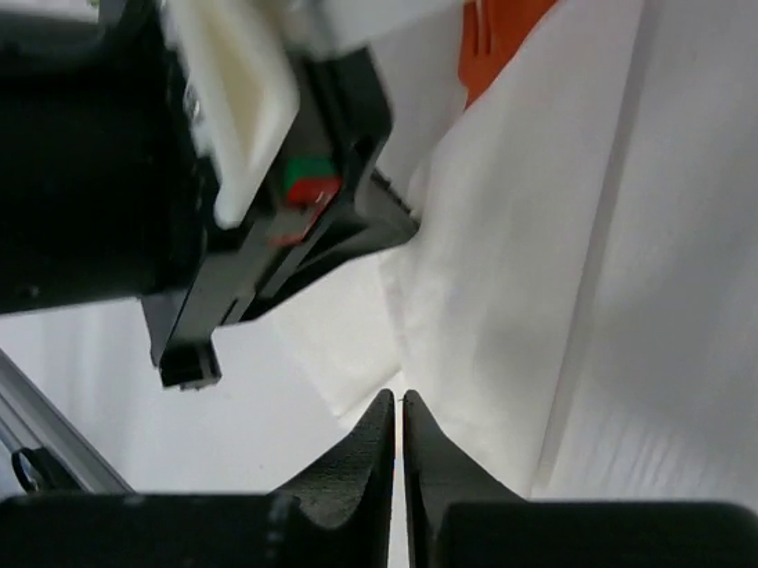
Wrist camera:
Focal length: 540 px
Quick check: fingertips to the napkin at 509,278, along the approach axis, how far? Report lengths in millimetres. Return JSON.
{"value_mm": 54}
I need to line up with the napkin at 509,278. How far sideways? Report lengths in millimetres. Return JSON. Use signs: + is right.
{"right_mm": 39}
